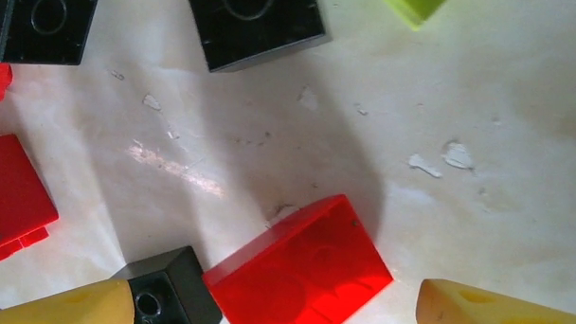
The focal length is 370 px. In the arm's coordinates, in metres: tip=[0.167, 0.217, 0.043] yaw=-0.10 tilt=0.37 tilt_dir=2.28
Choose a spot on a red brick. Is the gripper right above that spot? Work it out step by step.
Red brick: at (301, 281)
Going straight down, the gripper lands at: (287, 273)
Error right in the image ≈ 0.004 m
Error up in the image ≈ -0.004 m
Image right, in the arm's axes = (cos(yaw), sin(yaw)) = (cos(-0.10), sin(-0.10)) = (0.995, -0.100)
Image up, in the arm's axes = (-sin(yaw), cos(yaw)) = (0.100, 0.995)
Move = error right * image right + error up * image up = 0.004 * (0.995, -0.100) + (-0.004) * (0.100, 0.995) = (0.004, -0.004) m
New position = tip + move = (0.167, 0.217) + (0.004, -0.004) = (0.171, 0.213) m
Length of the move = sqrt(0.004^2 + (-0.004)^2) = 0.006 m
Lined up (within 0.02 m)? 0.006 < 0.02, so yes
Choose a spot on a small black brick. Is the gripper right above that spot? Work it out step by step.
Small black brick: at (171, 306)
Going straight down, the gripper lands at: (287, 273)
Error right in the image ≈ -0.038 m
Error up in the image ≈ -0.019 m
Image right, in the arm's axes = (cos(yaw), sin(yaw)) = (cos(-0.10), sin(-0.10)) = (0.995, -0.100)
Image up, in the arm's axes = (-sin(yaw), cos(yaw)) = (0.100, 0.995)
Move = error right * image right + error up * image up = -0.038 * (0.995, -0.100) + (-0.019) * (0.100, 0.995) = (-0.040, -0.015) m
New position = tip + move = (0.167, 0.217) + (-0.040, -0.015) = (0.127, 0.202) m
Length of the move = sqrt((-0.040)^2 + (-0.015)^2) = 0.043 m
Lined up (within 0.02 m)? 0.043 >= 0.02, so no
